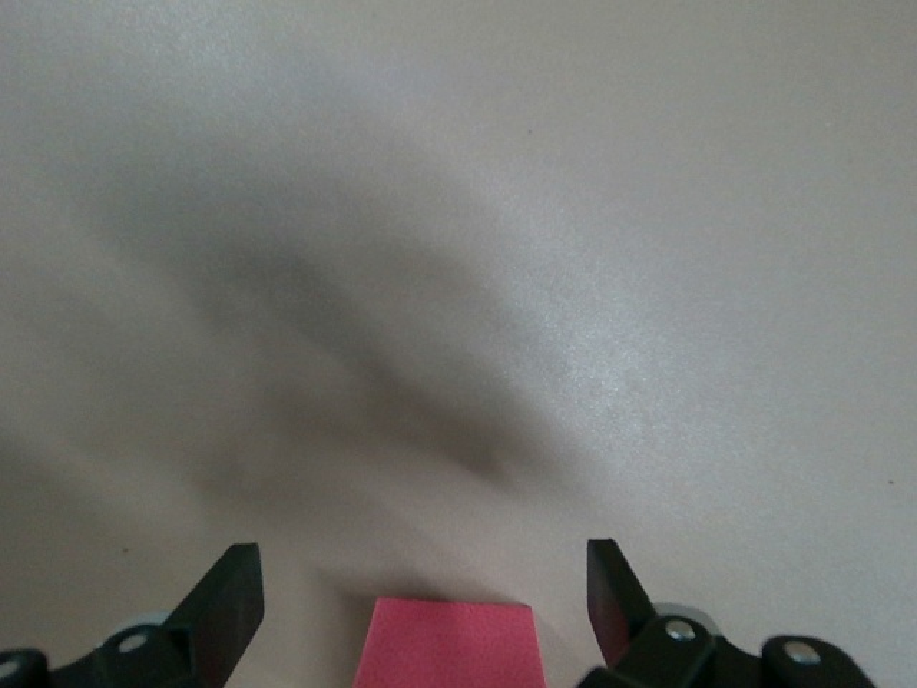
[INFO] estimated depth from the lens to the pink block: 7 inches
